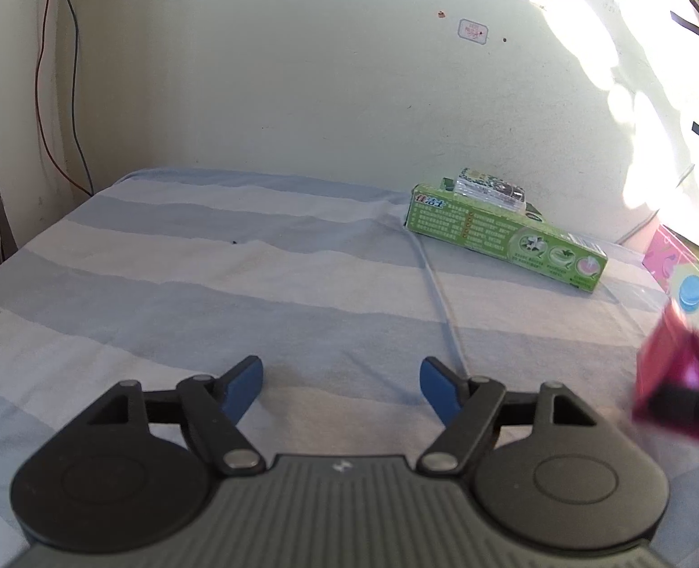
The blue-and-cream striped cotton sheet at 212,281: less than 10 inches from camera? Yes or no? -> Yes
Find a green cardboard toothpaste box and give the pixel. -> 506,233
